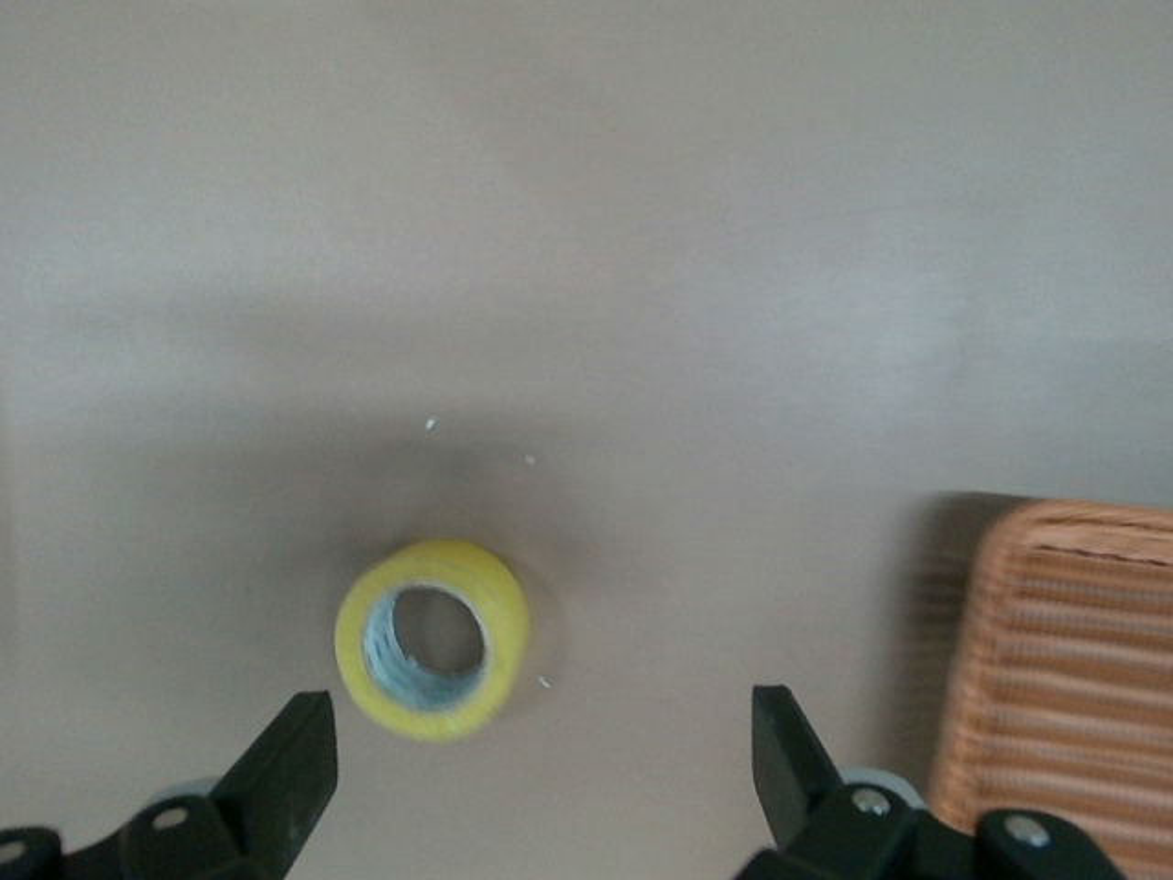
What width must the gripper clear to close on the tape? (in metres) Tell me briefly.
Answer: roughly 0.111 meters
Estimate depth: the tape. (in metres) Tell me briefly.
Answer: Depth: 0.424 meters.
